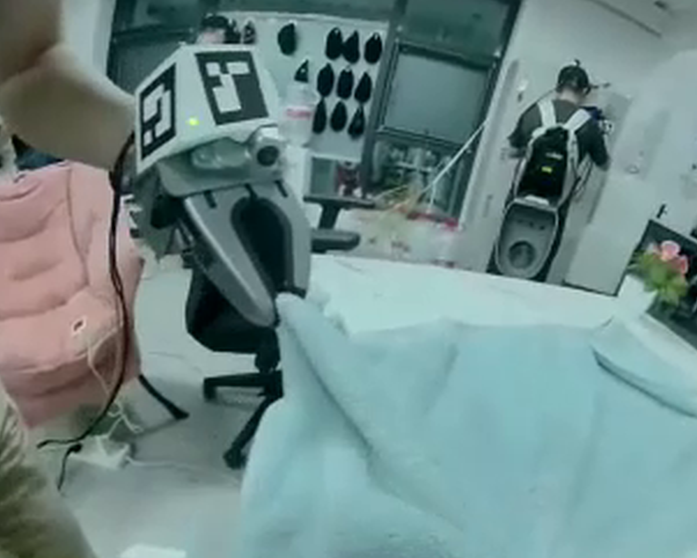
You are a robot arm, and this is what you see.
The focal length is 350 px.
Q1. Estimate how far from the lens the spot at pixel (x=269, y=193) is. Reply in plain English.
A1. The spot at pixel (x=269, y=193) sits 0.30 meters from the camera.

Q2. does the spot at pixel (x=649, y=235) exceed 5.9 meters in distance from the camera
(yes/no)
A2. no

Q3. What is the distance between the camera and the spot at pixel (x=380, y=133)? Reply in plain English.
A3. The spot at pixel (x=380, y=133) sits 3.28 meters from the camera.

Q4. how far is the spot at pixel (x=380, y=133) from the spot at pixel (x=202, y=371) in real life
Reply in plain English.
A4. In the real scene, the spot at pixel (x=202, y=371) and the spot at pixel (x=380, y=133) are separated by 2.58 meters, point to point.

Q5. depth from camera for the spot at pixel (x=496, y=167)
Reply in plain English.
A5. From the look of it, the spot at pixel (x=496, y=167) is 2.60 meters from the camera.

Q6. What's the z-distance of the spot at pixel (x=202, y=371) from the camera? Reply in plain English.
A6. Measured from the camera, the spot at pixel (x=202, y=371) is 1.51 meters away.

